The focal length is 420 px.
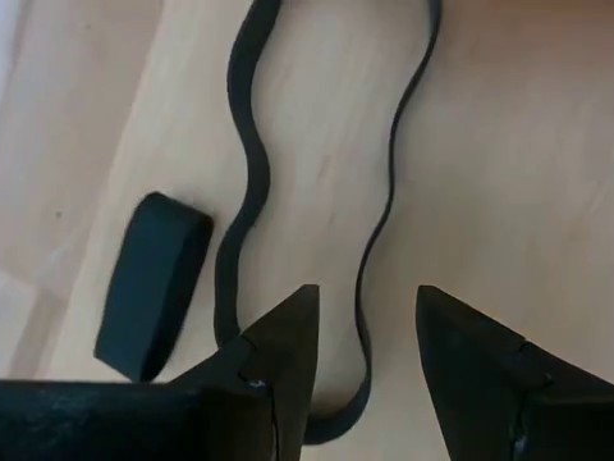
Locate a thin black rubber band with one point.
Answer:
(257, 168)

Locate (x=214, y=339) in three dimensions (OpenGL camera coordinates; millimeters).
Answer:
(-30, -36, -136)

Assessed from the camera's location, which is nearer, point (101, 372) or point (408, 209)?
point (408, 209)

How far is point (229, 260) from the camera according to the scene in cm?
13.2

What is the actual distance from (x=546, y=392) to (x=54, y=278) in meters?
0.15

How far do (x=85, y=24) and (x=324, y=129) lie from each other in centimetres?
8.6

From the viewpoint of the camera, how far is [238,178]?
0.13m

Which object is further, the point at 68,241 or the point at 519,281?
the point at 68,241

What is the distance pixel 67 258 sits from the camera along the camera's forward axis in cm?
14.3

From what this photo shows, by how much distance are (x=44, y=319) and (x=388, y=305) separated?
0.12m

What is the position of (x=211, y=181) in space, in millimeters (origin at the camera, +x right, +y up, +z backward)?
(-30, 15, -131)

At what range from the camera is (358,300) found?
0.12 meters

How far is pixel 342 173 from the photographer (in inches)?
4.87

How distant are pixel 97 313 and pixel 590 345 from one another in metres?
0.15

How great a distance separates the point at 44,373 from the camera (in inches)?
5.85

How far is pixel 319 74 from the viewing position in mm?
123

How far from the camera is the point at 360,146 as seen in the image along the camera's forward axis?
122 millimetres
